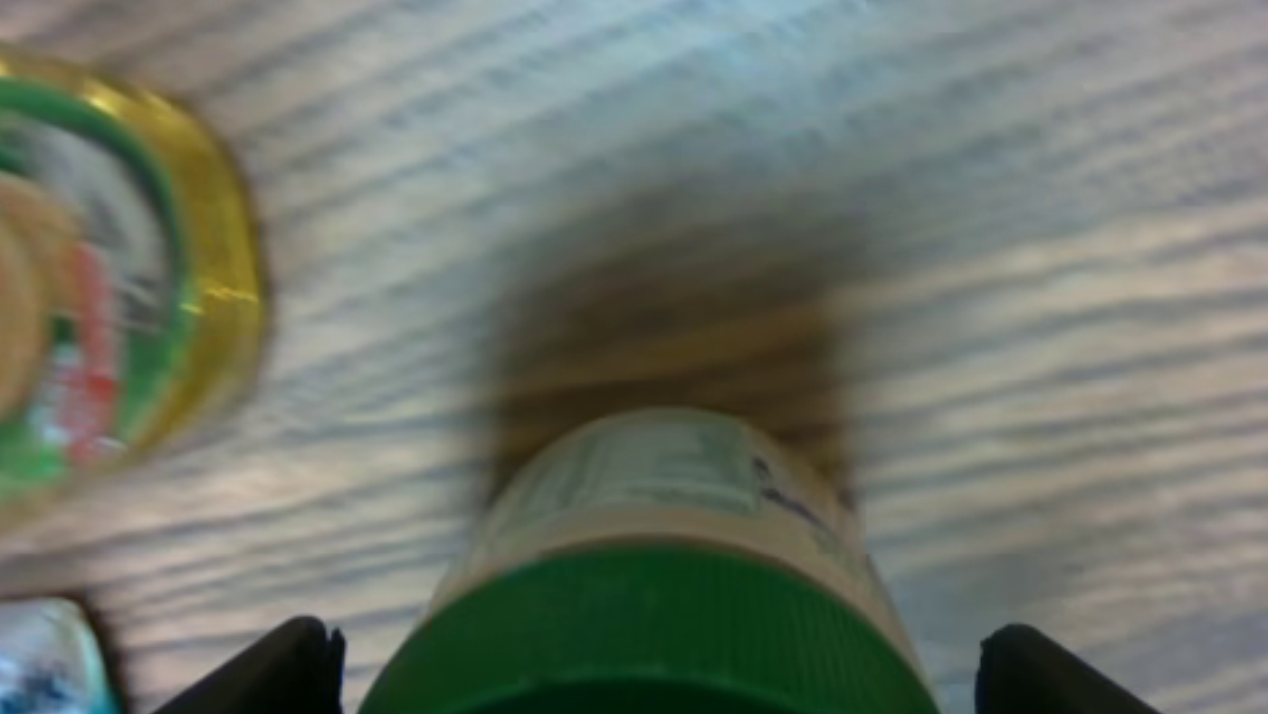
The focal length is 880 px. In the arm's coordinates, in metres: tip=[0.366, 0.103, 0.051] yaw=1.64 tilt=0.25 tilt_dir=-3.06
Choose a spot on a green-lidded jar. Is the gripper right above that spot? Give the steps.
Green-lidded jar: at (653, 677)
Where the gripper would land: (682, 666)
Error right in the picture: about -0.002 m
Error up in the picture: about 0.012 m
Picture right, in the arm's axes = (cos(yaw), sin(yaw)) = (cos(1.64), sin(1.64)) = (-0.069, 0.998)
Picture up, in the arm's axes = (-sin(yaw), cos(yaw)) = (-0.998, -0.069)
Move = error right * picture right + error up * picture up = -0.002 * (-0.069, 0.998) + 0.012 * (-0.998, -0.069) = (-0.012, -0.003) m
Target = tip + move = (0.366, 0.103) + (-0.012, -0.003) = (0.354, 0.100) m
Length of the move = sqrt((-0.012)^2 + (-0.003)^2) = 0.012 m
Lined up (within 0.02 m)? 0.012 < 0.02, so yes
